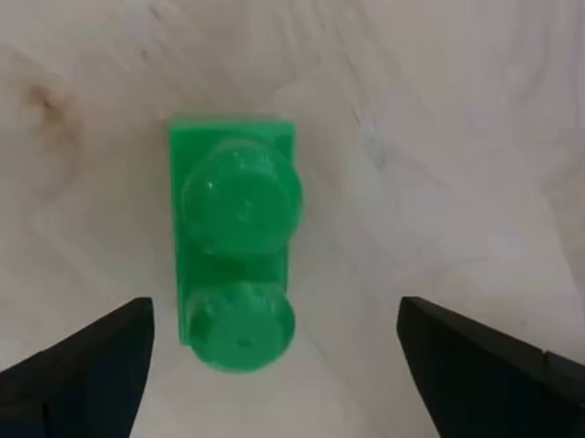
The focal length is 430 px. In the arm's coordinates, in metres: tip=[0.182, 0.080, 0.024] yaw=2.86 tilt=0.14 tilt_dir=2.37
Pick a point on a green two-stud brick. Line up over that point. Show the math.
Green two-stud brick: pixel (233, 238)
Going straight down, the gripper lands at: (276, 312)
Error right in the picture ≈ -0.012 m
Error up in the picture ≈ 0.023 m
Picture right, in the arm's axes = (cos(yaw), sin(yaw)) = (cos(2.86), sin(2.86)) = (-0.961, 0.278)
Picture up, in the arm's axes = (-sin(yaw), cos(yaw)) = (-0.278, -0.961)
Move = error right * picture right + error up * picture up = -0.012 * (-0.961, 0.278) + 0.023 * (-0.278, -0.961) = (0.005, -0.025) m
Target = tip + move = (0.182, 0.080) + (0.005, -0.025) = (0.187, 0.055) m
Distance to move = sqrt(0.005^2 + (-0.025)^2) = 0.025 m
Lined up before moving (within 0.02 m)? 0.025 >= 0.02, so no
